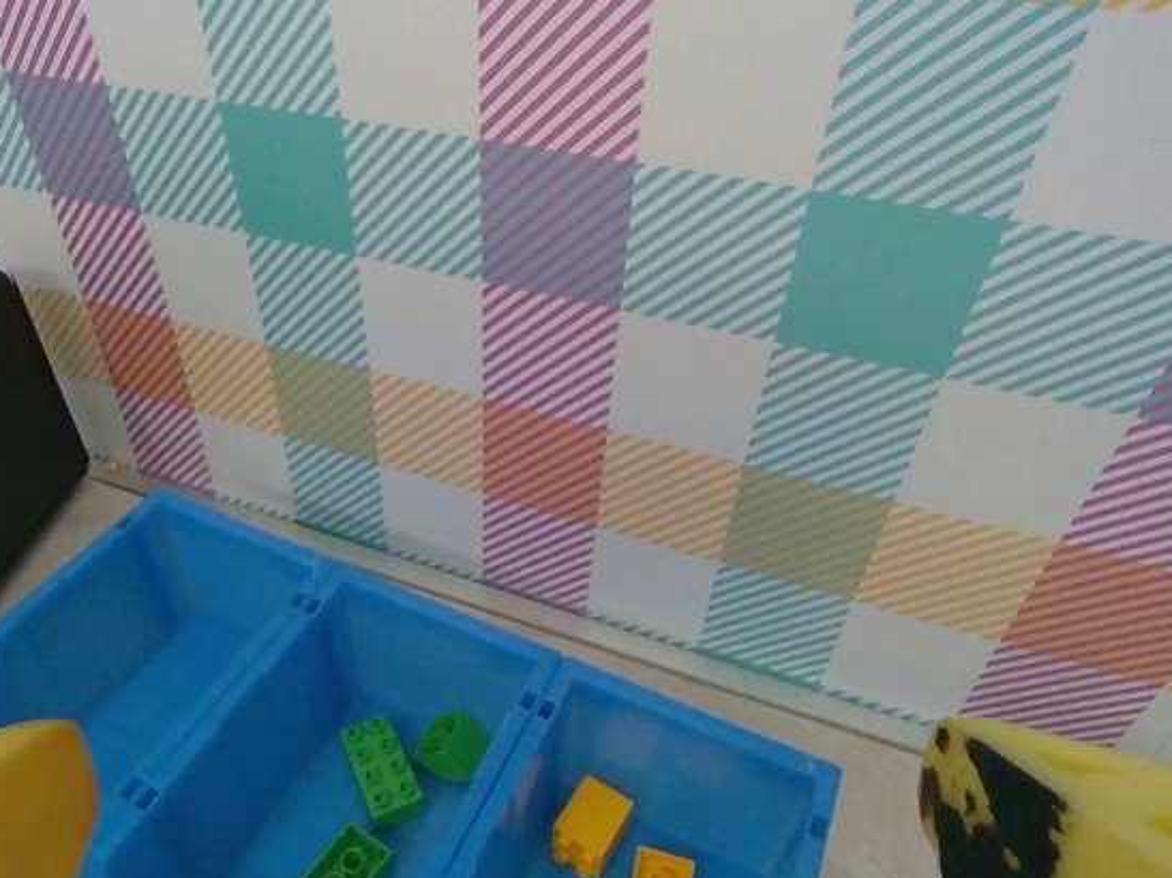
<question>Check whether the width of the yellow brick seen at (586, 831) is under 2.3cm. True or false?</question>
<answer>false</answer>
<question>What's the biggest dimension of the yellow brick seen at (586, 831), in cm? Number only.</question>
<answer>5</answer>
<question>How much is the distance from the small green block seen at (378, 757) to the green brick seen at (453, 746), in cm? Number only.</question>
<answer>5</answer>
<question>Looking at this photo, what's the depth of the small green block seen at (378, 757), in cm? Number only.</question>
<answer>52</answer>
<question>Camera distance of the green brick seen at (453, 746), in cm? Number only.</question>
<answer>52</answer>
